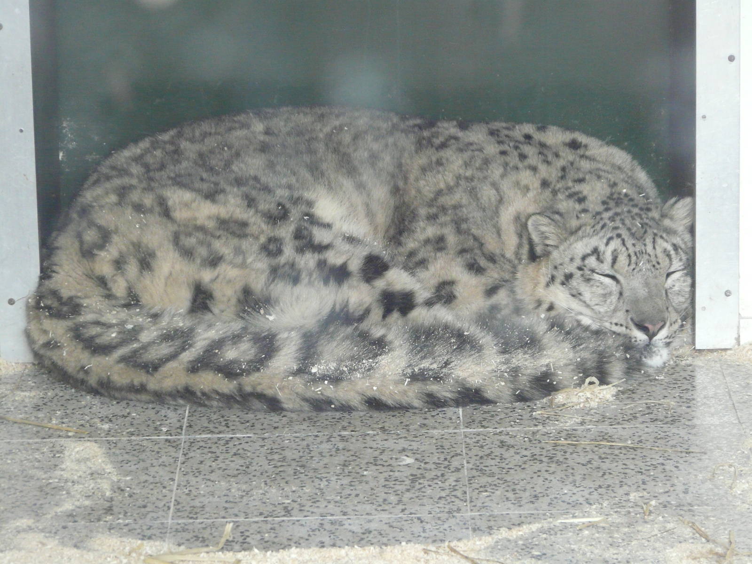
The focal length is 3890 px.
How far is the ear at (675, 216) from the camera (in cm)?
465.0
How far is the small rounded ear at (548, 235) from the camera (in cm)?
461.0
